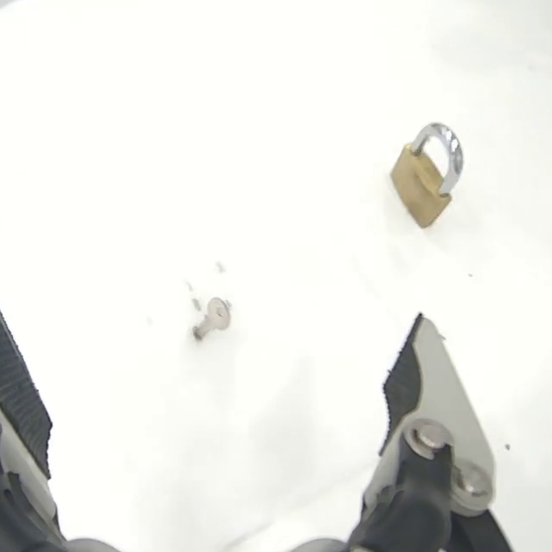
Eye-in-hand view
### If a spotlight crossed the photo starting at the left edge, would it light the brass padlock before or after lighting the centre?
After

### For an observer opposite the camera and looking at it, does the small silver key at (215, 311) appear to the left of the brass padlock?
No

